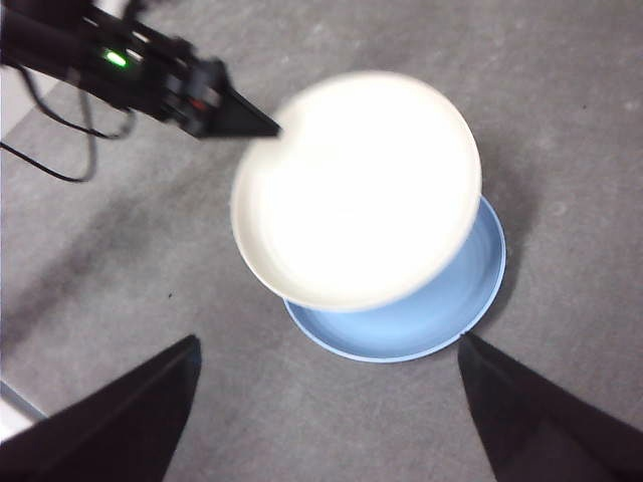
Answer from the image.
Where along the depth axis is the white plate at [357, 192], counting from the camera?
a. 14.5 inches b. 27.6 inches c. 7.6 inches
a
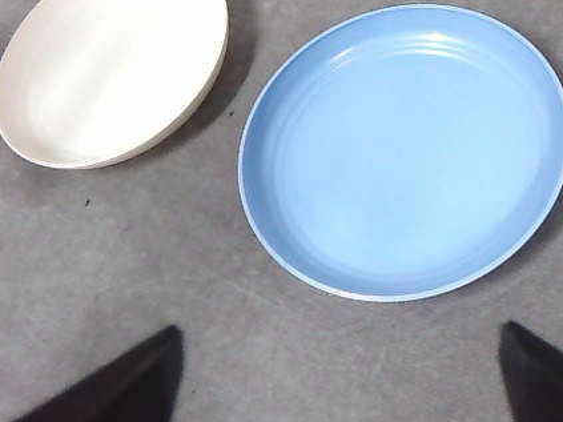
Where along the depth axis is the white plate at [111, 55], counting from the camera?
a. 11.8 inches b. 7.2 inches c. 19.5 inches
c
